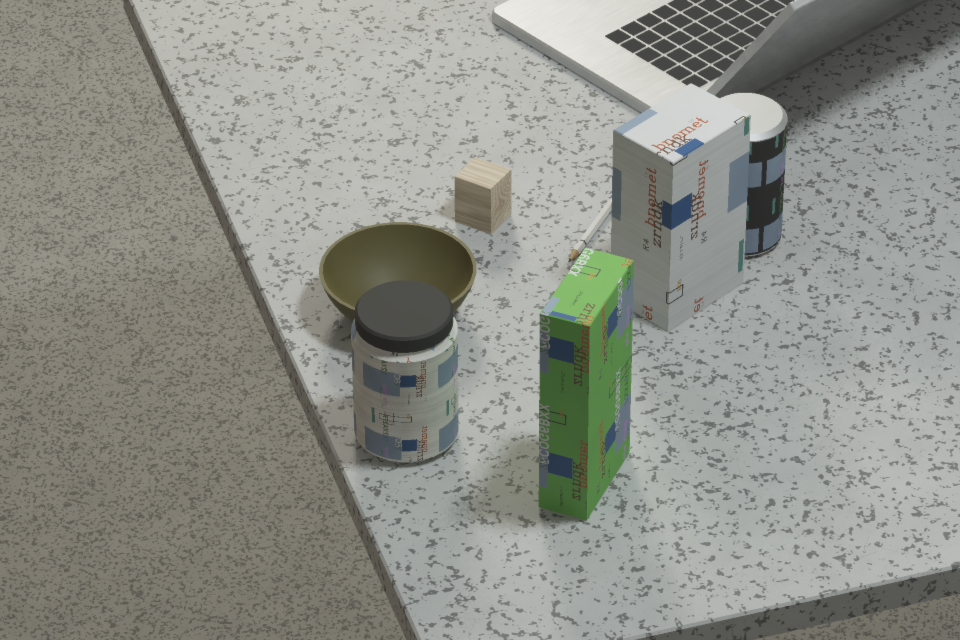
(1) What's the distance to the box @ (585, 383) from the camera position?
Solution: Looks like 9.3 feet.
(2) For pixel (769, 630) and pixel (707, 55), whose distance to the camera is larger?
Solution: Looks like pixel (707, 55).
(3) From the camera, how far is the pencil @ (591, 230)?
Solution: Close to 10.5 feet.
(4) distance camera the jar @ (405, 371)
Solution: Roughly 9.6 feet from the viewpoint.
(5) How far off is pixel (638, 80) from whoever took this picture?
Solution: The depth is 11.0 feet.
